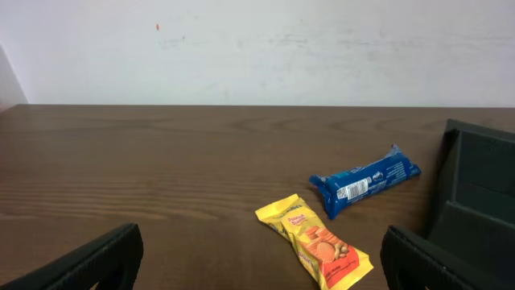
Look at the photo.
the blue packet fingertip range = 244 millimetres
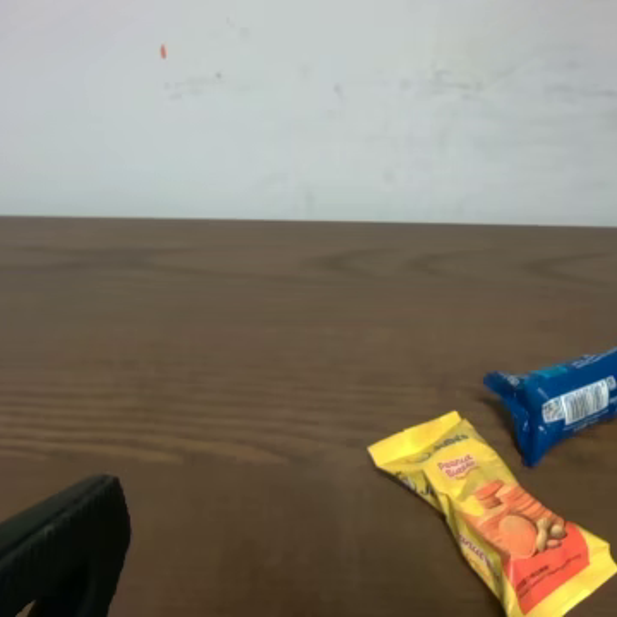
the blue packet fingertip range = 259 millimetres
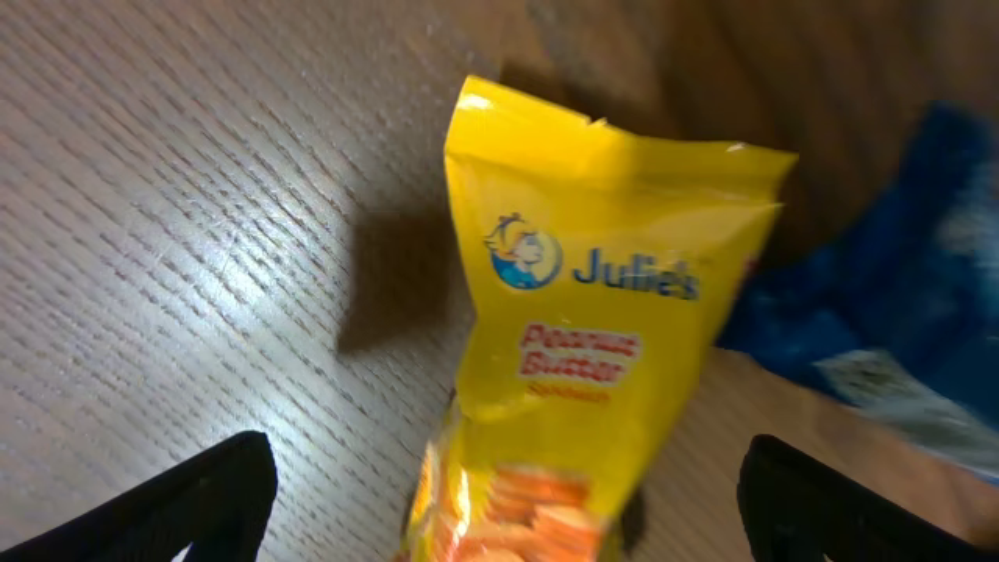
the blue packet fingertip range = 72 millimetres
